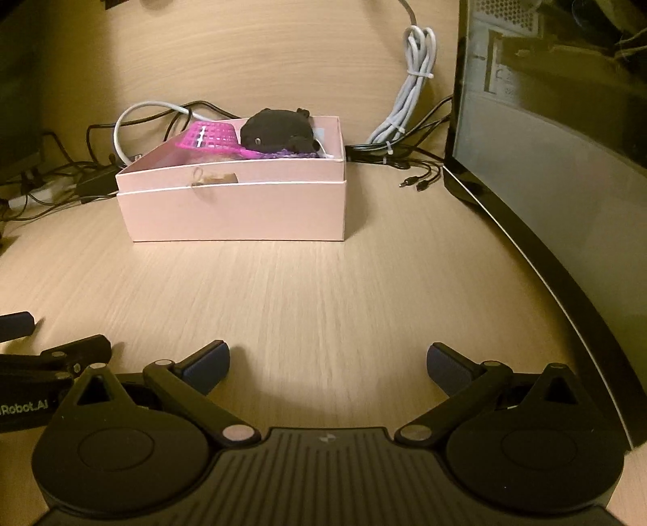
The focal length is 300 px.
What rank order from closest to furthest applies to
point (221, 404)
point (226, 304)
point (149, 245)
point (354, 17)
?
point (221, 404), point (226, 304), point (149, 245), point (354, 17)

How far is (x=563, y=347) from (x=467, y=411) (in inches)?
5.93

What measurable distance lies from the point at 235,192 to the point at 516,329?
0.219 meters

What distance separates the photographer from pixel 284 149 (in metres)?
0.300

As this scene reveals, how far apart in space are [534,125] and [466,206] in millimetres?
137

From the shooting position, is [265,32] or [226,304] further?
[265,32]

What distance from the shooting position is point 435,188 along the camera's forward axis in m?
0.335

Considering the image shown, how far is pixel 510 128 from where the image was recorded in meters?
0.201

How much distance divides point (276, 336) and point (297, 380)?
0.031 m

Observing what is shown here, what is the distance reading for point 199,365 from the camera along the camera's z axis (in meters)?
0.099

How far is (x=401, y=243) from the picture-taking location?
0.239 metres

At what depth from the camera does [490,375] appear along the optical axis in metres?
0.077

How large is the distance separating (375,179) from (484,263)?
0.179 meters

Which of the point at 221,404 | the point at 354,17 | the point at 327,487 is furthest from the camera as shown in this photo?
the point at 354,17

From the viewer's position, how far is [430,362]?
0.441 ft

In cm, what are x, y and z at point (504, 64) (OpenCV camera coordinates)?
(17.2, -20.7, 20.4)

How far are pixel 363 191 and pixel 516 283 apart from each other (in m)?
0.186

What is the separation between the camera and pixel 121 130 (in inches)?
14.05

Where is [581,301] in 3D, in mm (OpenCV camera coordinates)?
(150, 15, 133)

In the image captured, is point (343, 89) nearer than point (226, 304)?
No

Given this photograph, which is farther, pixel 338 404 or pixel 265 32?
pixel 265 32

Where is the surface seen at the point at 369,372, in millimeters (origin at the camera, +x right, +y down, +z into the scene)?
(20, 49, 148)

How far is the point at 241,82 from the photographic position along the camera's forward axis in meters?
0.337
